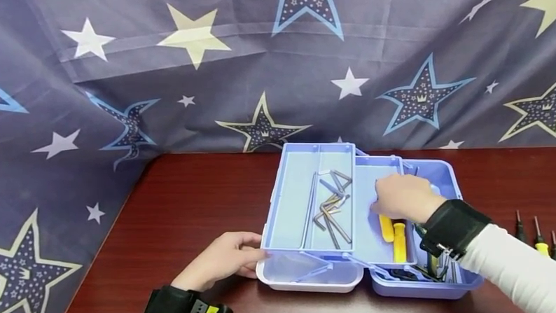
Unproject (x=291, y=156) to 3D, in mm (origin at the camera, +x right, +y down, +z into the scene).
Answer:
(24, 0, 595)

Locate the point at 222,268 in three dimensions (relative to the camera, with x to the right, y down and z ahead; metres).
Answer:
(-0.074, 0.166, 0.463)

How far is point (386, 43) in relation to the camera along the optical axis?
0.540 meters

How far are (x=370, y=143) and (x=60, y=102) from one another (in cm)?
53.9

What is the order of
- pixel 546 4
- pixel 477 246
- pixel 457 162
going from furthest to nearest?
pixel 457 162, pixel 546 4, pixel 477 246

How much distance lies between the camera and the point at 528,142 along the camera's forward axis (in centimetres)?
68.6

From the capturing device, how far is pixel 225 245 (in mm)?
492

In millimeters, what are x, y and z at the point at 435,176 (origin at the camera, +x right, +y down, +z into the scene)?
(296, 40, 612)

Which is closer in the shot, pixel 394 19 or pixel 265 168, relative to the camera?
pixel 394 19

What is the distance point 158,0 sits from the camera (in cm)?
55.7

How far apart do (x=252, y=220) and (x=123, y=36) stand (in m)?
0.394

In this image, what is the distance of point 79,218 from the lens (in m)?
0.615

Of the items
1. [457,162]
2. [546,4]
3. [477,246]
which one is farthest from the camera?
[457,162]

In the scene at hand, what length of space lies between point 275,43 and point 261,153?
27.4cm

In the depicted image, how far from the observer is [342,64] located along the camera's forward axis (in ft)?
1.912

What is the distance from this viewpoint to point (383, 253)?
48.0cm

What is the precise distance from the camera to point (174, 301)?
1.403 ft

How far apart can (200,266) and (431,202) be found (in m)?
0.312

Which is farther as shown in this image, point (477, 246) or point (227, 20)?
point (227, 20)

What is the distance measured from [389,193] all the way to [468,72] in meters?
0.345

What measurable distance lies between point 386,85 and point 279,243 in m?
0.371

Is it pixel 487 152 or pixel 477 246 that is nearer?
pixel 477 246

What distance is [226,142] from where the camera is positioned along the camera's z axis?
30.36 inches
